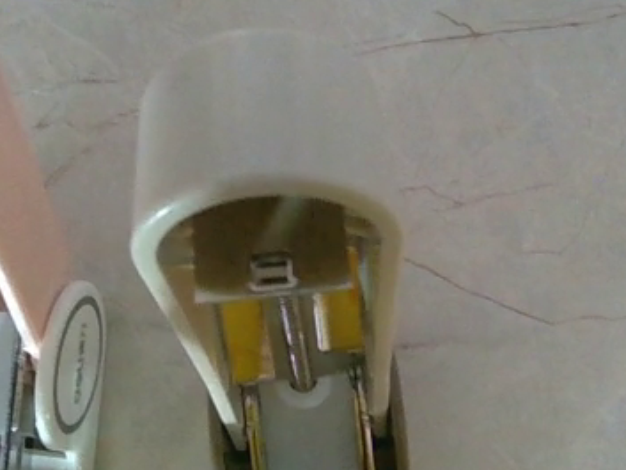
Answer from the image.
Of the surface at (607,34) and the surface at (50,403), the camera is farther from the surface at (607,34).
